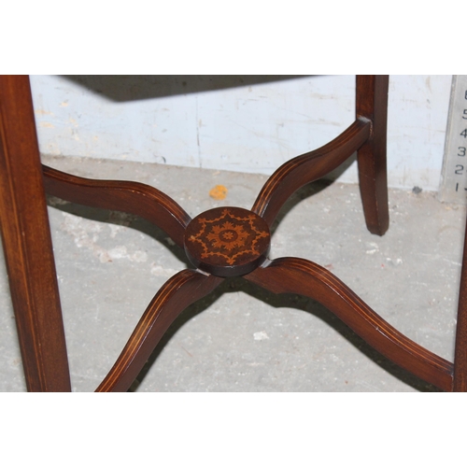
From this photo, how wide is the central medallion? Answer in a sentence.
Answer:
I'd put it at 0.10 m.
